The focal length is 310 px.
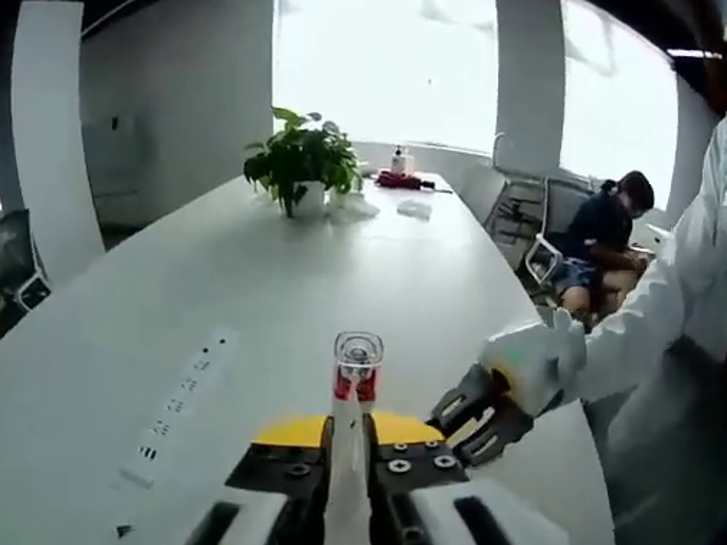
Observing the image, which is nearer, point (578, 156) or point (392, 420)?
point (392, 420)

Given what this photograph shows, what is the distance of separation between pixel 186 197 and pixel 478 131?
106.55 inches

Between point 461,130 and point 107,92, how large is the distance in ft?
11.706

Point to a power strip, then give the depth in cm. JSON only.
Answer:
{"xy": [176, 413], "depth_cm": 31.2}

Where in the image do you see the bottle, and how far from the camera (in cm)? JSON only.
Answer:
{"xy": [356, 364], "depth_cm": 23.3}

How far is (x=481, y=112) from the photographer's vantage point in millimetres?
2077

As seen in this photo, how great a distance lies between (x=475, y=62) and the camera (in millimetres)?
1878

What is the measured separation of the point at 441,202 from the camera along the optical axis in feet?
4.142

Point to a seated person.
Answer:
(599, 233)

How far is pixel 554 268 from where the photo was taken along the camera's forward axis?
136.7 cm

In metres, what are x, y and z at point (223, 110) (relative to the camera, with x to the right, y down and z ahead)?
(-1.148, -1.396, 2.113)

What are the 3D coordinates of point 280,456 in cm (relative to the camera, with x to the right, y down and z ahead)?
(-2.4, 5.6, 7.8)

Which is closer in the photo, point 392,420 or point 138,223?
point 392,420

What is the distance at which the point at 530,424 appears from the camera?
8.14 inches

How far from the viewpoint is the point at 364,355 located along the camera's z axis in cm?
23.4

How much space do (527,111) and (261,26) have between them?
2261 mm

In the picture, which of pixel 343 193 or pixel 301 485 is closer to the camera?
pixel 301 485

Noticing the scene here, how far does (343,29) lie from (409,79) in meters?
0.677

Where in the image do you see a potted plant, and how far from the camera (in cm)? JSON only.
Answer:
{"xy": [305, 168], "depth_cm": 85.7}

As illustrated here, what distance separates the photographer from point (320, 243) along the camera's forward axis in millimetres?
800

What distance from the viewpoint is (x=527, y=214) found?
2142mm
